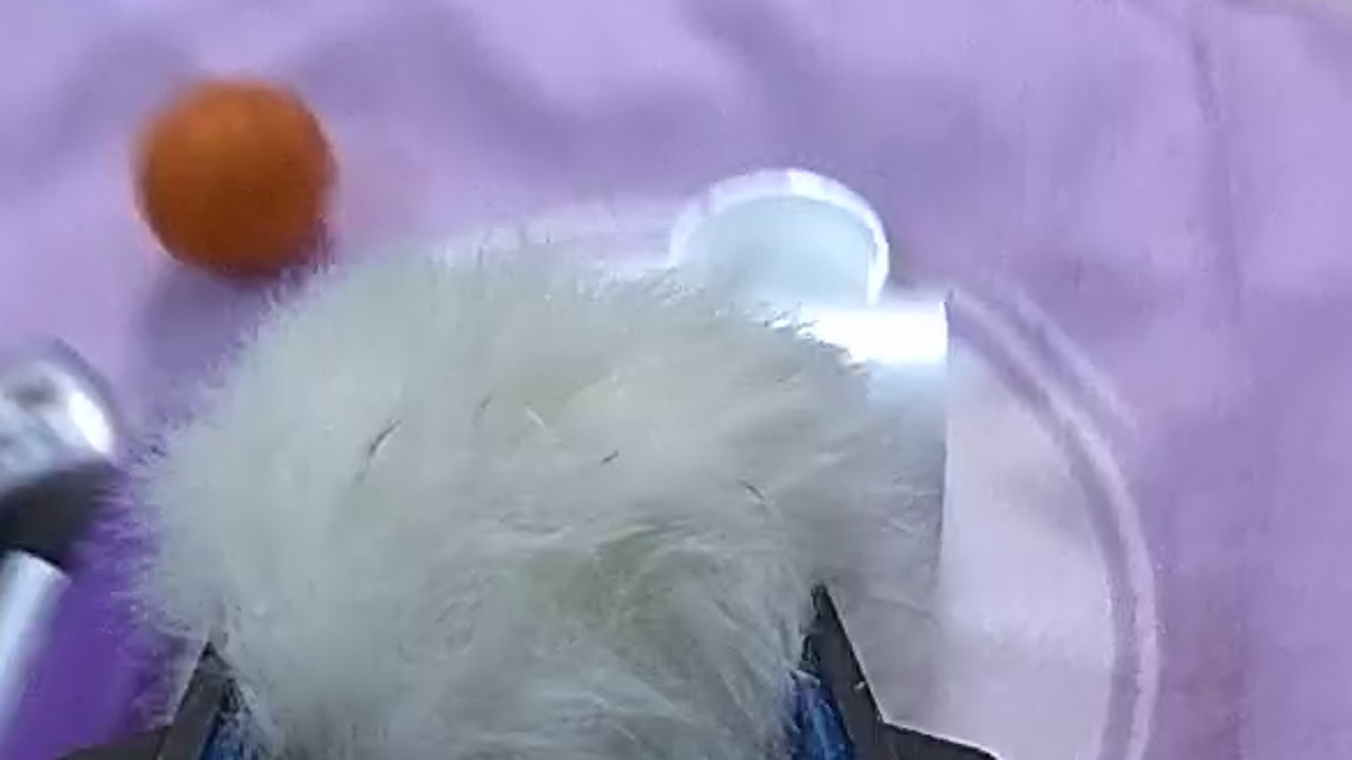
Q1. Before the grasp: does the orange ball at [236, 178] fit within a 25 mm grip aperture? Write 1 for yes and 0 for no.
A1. 0

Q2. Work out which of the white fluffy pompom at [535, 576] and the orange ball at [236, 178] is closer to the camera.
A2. The white fluffy pompom is nearer.

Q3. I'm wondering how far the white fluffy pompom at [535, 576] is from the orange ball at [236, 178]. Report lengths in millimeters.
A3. Straight line: 167 mm.

